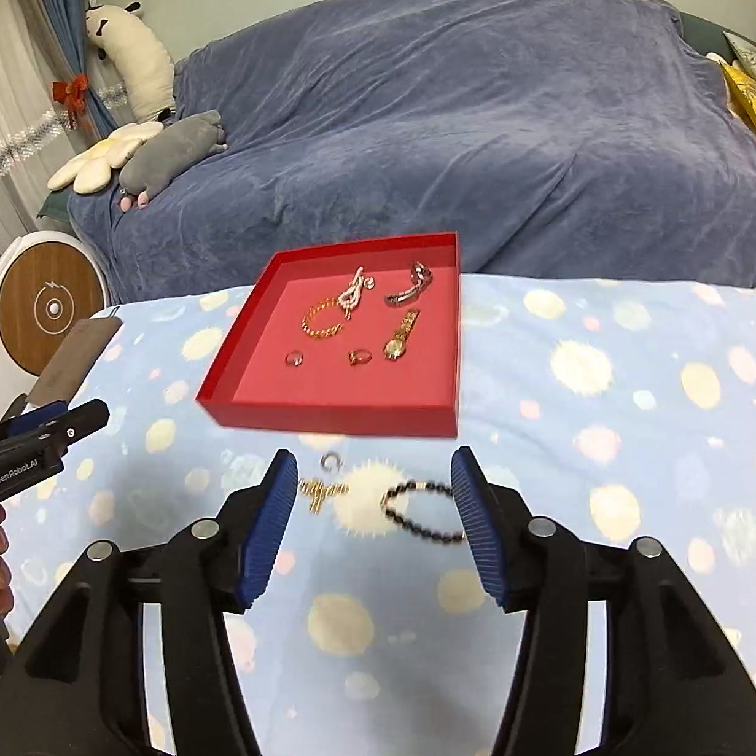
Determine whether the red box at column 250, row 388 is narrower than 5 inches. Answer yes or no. no
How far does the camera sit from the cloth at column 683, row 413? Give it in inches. I'd say 10.1 inches.
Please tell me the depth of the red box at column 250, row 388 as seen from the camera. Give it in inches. The camera is 15.5 inches from the red box at column 250, row 388.
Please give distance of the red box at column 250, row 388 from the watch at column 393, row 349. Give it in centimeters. Just about 16.0 centimeters.
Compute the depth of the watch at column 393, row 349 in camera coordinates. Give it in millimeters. About 376 millimeters.
